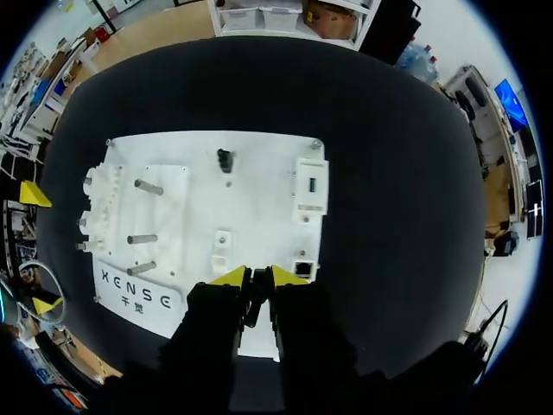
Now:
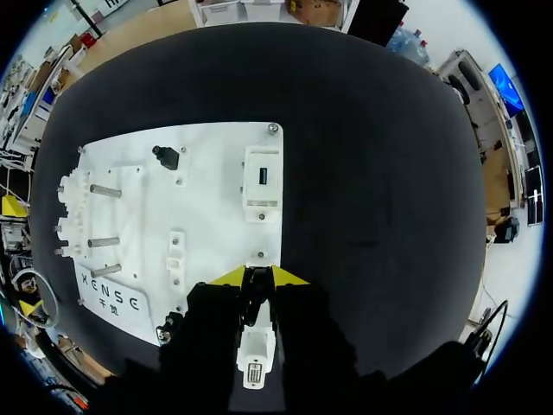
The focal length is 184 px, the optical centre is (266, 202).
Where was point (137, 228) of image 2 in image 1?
[179, 226]
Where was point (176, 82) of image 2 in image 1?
[218, 88]
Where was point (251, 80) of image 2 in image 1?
[291, 96]
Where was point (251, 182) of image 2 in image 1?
[302, 190]
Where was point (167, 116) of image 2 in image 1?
[211, 120]
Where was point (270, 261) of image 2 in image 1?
[309, 259]
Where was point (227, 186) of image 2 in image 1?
[276, 191]
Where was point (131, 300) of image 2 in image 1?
[163, 298]
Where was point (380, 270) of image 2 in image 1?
[396, 270]
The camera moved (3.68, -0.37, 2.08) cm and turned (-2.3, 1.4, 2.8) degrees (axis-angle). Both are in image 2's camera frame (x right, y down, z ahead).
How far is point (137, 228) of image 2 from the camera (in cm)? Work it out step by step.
In image 1: (179, 226)
Lens distortion: too large to triangulate
Depth ~ 14.7 cm
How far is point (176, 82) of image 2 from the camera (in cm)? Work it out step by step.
In image 1: (218, 88)
Lens distortion: too large to triangulate
Depth ~ 17.1 cm
